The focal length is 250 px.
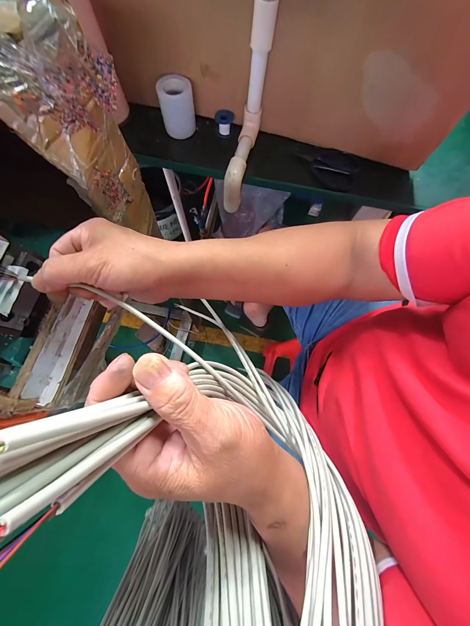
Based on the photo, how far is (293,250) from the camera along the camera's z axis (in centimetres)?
26.9

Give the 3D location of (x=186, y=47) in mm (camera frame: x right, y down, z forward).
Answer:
(-65, -355, 333)

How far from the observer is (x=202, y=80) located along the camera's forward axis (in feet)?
1.21

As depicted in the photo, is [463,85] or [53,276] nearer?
[53,276]

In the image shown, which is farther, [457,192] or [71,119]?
[457,192]

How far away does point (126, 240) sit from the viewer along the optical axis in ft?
0.70

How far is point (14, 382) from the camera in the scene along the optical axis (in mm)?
246

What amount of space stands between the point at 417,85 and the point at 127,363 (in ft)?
1.46

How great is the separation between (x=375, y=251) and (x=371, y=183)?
0.628 feet

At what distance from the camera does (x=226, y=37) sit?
31.0 cm

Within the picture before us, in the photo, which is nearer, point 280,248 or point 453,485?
point 453,485

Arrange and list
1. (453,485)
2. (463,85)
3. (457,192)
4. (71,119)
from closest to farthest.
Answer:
1. (453,485)
2. (71,119)
3. (463,85)
4. (457,192)

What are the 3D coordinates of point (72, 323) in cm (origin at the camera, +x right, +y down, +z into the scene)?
(-18.7, 1.2, 28.9)

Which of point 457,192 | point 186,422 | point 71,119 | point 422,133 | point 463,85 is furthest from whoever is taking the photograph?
point 457,192

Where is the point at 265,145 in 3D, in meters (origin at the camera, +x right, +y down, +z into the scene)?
(0.049, -0.273, 0.406)

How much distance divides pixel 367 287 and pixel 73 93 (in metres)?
0.34

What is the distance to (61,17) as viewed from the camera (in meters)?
0.18

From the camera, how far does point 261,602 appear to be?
0.16m

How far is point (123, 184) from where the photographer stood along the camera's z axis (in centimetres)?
29.3

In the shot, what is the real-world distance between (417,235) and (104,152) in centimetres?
32.2

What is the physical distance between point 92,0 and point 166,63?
0.10m

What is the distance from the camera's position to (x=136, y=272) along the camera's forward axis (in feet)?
0.69

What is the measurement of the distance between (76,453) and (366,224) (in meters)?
0.33
